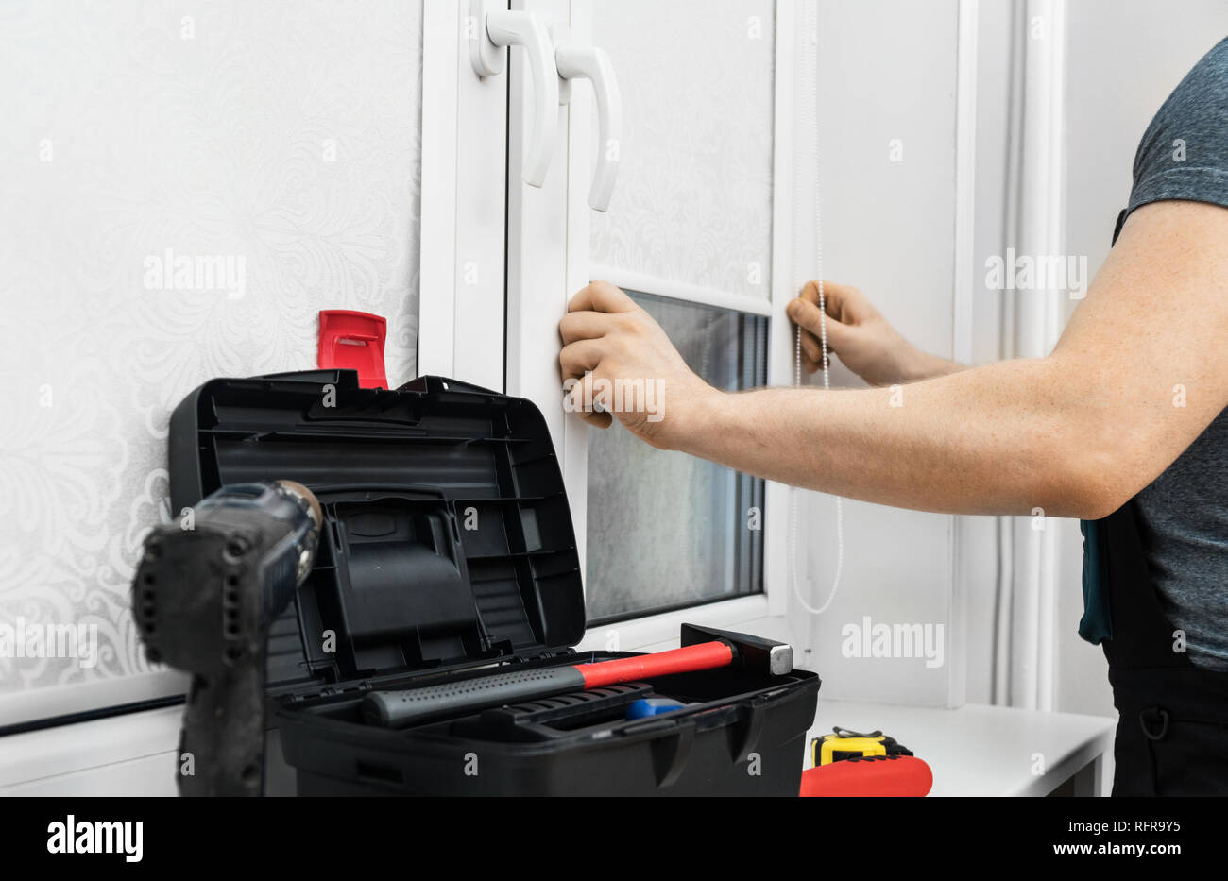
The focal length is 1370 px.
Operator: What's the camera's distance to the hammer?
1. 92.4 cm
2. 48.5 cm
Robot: 1.
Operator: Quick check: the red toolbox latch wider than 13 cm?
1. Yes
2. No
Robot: 2.
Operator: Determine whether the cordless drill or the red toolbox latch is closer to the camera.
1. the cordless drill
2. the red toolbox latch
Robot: 1.
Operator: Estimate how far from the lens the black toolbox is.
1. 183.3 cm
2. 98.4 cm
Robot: 2.
